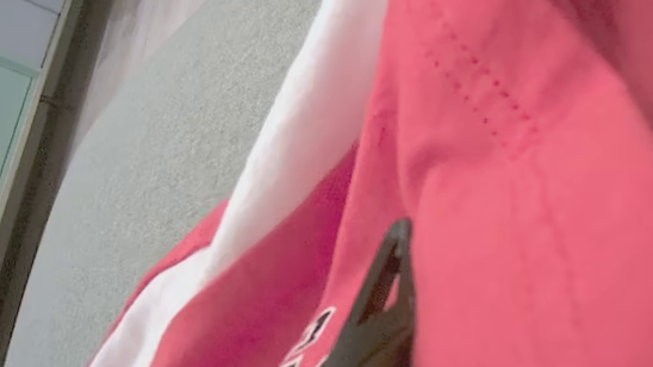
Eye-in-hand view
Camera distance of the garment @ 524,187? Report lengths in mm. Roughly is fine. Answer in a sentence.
It's roughly 74mm from the lens.
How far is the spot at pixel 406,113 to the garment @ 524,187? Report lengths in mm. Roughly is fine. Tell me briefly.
Close to 27mm.
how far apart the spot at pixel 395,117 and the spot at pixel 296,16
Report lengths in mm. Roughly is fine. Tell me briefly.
Straight line: 159mm.
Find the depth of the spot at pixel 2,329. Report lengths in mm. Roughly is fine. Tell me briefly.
Roughly 2083mm from the viewpoint.
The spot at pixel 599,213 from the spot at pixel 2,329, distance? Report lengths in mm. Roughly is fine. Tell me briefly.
~2329mm
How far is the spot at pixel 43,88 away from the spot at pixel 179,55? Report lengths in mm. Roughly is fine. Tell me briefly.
Best guess: 2052mm.
